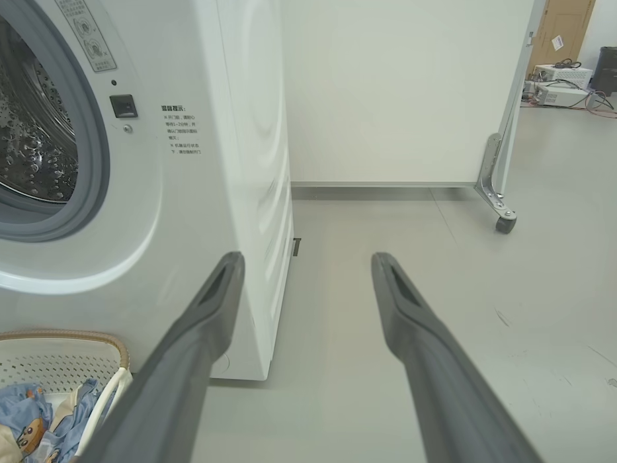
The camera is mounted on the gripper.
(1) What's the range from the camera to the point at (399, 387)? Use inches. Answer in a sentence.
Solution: The camera sees the point at (399, 387) at a depth of 21.0 inches.
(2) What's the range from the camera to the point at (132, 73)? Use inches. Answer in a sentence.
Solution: The camera sees the point at (132, 73) at a depth of 11.5 inches.
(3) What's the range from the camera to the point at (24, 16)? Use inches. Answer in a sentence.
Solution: The camera sees the point at (24, 16) at a depth of 10.7 inches.
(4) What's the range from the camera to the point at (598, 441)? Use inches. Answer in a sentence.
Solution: The camera sees the point at (598, 441) at a depth of 17.8 inches.
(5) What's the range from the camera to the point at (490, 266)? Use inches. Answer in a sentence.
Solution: The camera sees the point at (490, 266) at a depth of 31.3 inches.
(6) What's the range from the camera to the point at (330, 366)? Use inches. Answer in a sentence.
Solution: The camera sees the point at (330, 366) at a depth of 22.5 inches.
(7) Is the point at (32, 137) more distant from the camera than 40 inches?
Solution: No
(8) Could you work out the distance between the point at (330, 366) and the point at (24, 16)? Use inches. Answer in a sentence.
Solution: Measured point to point, the point at (330, 366) and the point at (24, 16) are 23.4 inches apart.
